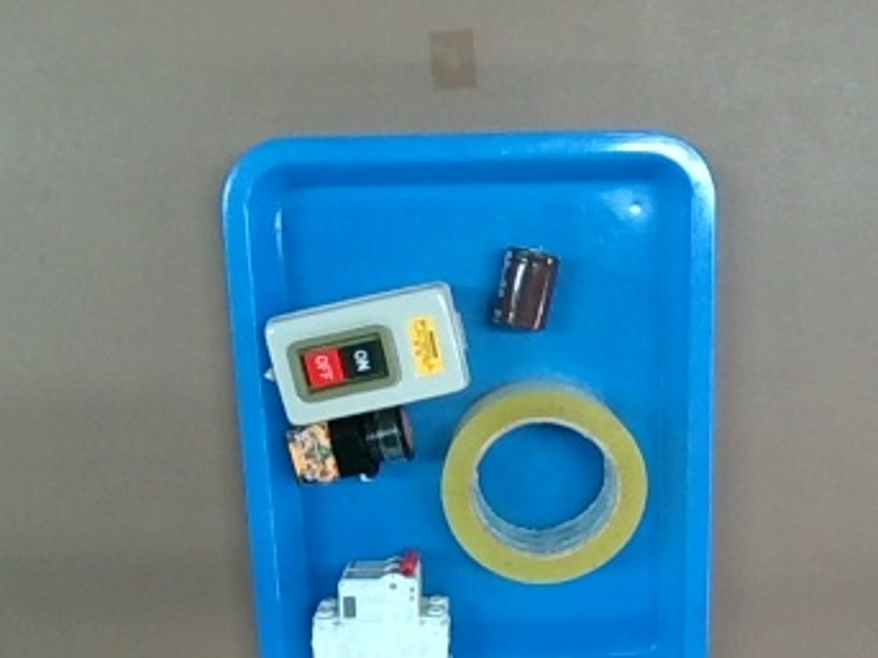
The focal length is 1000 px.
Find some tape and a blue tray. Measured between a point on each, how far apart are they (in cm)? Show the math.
Tape: pixel (566, 551), depth ≈ 55.6 cm
Blue tray: pixel (326, 218), depth ≈ 55.3 cm
Gap in the image plane ≈ 22.9 cm
Depth gap = 55.6 - 55.3 = 0.3 cm
Total distance = √(gap in the image plane² + depth gap²) = √(22.9² + 0.3²) = 22.9 cm
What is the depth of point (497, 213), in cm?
55.6
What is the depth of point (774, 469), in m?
0.599
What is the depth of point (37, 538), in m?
0.588
